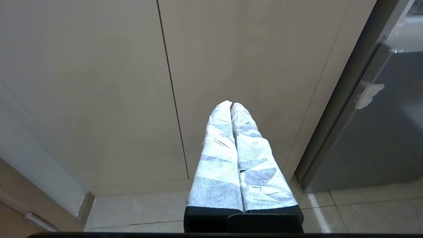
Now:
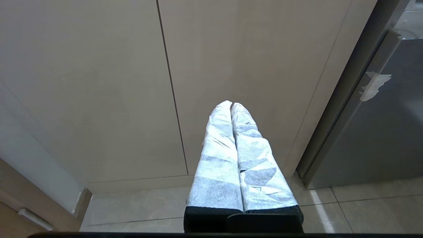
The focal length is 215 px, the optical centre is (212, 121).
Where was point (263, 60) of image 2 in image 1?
[261, 70]
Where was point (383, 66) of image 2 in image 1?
[376, 77]
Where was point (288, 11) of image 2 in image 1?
[285, 24]
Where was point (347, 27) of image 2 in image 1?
[342, 39]
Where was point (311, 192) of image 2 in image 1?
[309, 196]
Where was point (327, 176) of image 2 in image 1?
[325, 180]
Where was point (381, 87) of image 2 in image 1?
[375, 96]
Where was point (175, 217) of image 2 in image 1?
[177, 220]
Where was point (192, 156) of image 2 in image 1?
[192, 159]
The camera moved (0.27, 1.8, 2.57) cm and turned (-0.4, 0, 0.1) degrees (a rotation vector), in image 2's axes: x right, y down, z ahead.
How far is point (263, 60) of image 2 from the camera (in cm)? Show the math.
In image 1: (261, 70)
Lens distortion: small
Corrected for the turn = (261, 70) rotated by (0.4, 0, -0.1) degrees = (261, 68)
Disparity in y = 68 − 60 = 8 px, too small to triangulate
Estimated depth ≈ 63.6 cm
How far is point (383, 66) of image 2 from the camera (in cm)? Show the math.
In image 1: (376, 77)
Lens distortion: small
Corrected for the turn = (376, 77) rotated by (0.4, 0, -0.1) degrees = (376, 75)
Disparity in y = 75 − 66 = 9 px, too small to triangulate
Estimated depth ≈ 56.8 cm
